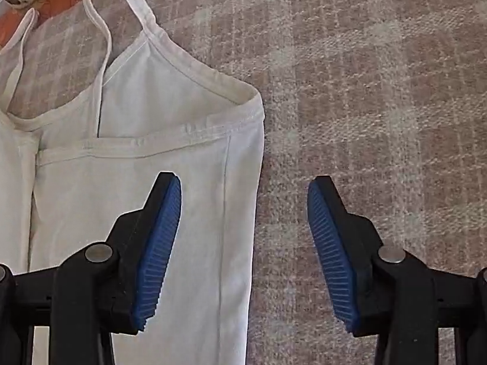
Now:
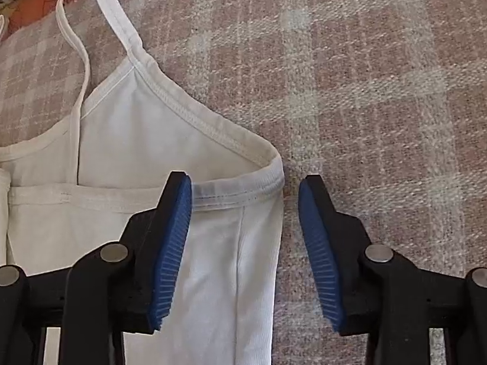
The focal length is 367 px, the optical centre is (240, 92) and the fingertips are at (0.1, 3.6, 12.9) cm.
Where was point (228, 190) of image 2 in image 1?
[217, 122]
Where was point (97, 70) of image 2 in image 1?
[118, 46]
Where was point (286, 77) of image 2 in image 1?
[270, 37]
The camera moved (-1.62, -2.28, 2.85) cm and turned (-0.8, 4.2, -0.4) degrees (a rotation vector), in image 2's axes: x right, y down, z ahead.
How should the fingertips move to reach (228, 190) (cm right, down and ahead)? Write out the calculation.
In image 1: (217, 122)
Lens distortion: small
Without the rotation = (217, 122) rotated by (0.8, -4.2, 0.4) degrees = (190, 117)
Disparity in y = 117 - 190 = -73 px
Pixels from centre = 117 - 92 = 25 px
Depth = (focal length × move down - pixels from centre × move ahead) / disparity = (367 × (-2.28) - 25 × 2.85) / (-73) = (-836.76 - 71.25) / (-73) = -908.01 / (-73) = 12.4 cm
Right of the camera = (x - centre x) × depth / focal length = (228 - 240) × 12.4 / 367 = -0.4 cm
Down from the camera = (y - centre y) × depth / focal length = (190 - 92) × 12.4 / 367 = 3.3 cm
From the fingertips = (right, down, depth) - fingertips = (-0.4, 3.3, 12.4) - (0.1, 3.6, 12.9) = (-0.5, -0.3, -0.5) cm
Is that point where the fingertips would close? yes
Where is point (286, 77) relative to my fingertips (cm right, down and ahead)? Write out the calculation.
In image 1: (270, 37)
Lens distortion: small
Without the rotation = (270, 37) rotated by (0.8, -4.2, 0.4) degrees = (243, 32)
Disparity in y = 32 - 77 = -45 px
Pixels from centre = 32 - 92 = -60 px
Depth = (focal length × move down - pixels from centre × move ahead) / disparity = (367 × (-2.28) - (-60) × 2.85) / (-45) = (-836.76 - (-171)) / (-45) = -665.76 / (-45) = 14.8 cm
Right of the camera = (x - centre x) × depth / focal length = (286 - 240) × 14.8 / 367 = 1.9 cm
Down from the camera = (y - centre y) × depth / focal length = (77 - 92) × 14.8 / 367 = -0.6 cm
From the fingertips = (right, down, depth) - fingertips = (1.9, -0.6, 14.8) - (0.1, 3.6, 12.9) = (1.8, -4.2, 1.9) cm
Is that point where the fingertips would close? no
